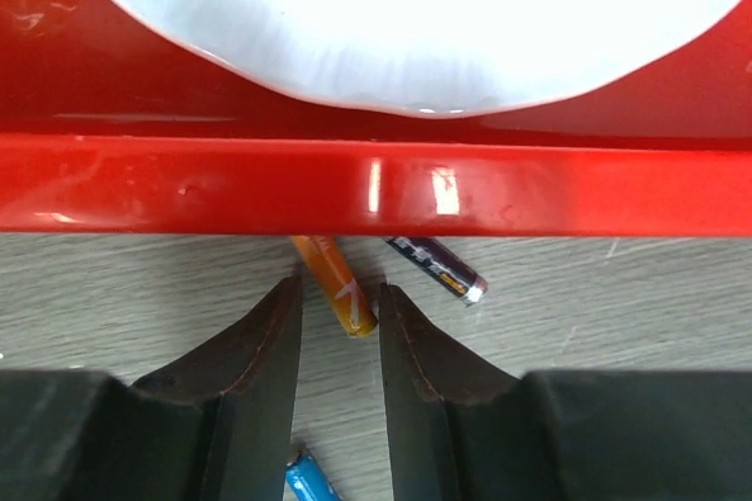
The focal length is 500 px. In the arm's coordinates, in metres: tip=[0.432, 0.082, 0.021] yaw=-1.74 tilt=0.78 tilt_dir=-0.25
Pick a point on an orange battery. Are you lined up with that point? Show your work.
Orange battery: pixel (318, 251)
Going straight down, the gripper lands at: (338, 292)
Error right in the image ≈ -0.006 m
Error up in the image ≈ 0.012 m
Image right, in the arm's axes = (cos(yaw), sin(yaw)) = (cos(-1.74), sin(-1.74)) = (-0.168, -0.986)
Image up, in the arm's axes = (-sin(yaw), cos(yaw)) = (0.986, -0.168)
Move = error right × image right + error up × image up = -0.006 × (-0.168, -0.986) + 0.012 × (0.986, -0.168) = (0.013, 0.004) m
Target = tip + move = (0.432, 0.082) + (0.013, 0.004) = (0.445, 0.086) m
Length of the move = √(0.013² + 0.004²) = 0.014 m
Lined up (within 0.02 m)? 0.014 < 0.02, so yes
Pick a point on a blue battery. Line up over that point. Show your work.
Blue battery: pixel (308, 481)
Going straight down, the gripper lands at: (338, 292)
Error right in the image ≈ -0.009 m
Error up in the image ≈ -0.059 m
Image right, in the arm's axes = (cos(yaw), sin(yaw)) = (cos(-1.74), sin(-1.74)) = (-0.168, -0.986)
Image up, in the arm's axes = (-sin(yaw), cos(yaw)) = (0.986, -0.168)
Move = error right × image right + error up × image up = -0.009 × (-0.168, -0.986) + (-0.059) × (0.986, -0.168) = (-0.057, 0.019) m
Target = tip + move = (0.432, 0.082) + (-0.057, 0.019) = (0.375, 0.101) m
Length of the move = √((-0.057)² + 0.019²) = 0.060 m
Lined up already (within 0.02 m)? 0.060 ≥ 0.02, so no
